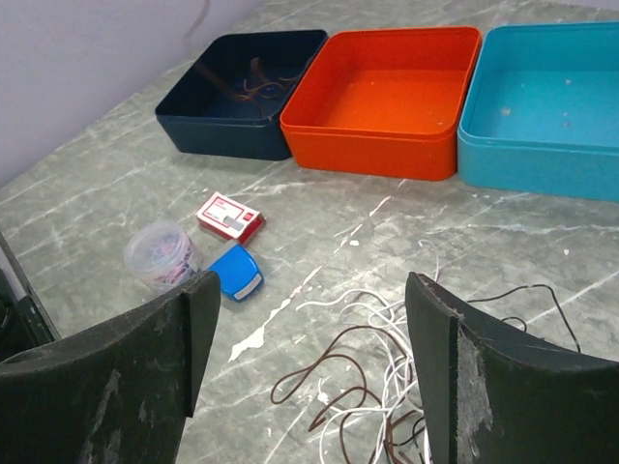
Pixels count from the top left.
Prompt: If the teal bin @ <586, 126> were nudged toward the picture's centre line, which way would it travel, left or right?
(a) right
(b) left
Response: (b)

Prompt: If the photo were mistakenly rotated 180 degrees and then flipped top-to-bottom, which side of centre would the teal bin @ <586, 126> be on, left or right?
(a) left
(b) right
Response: (a)

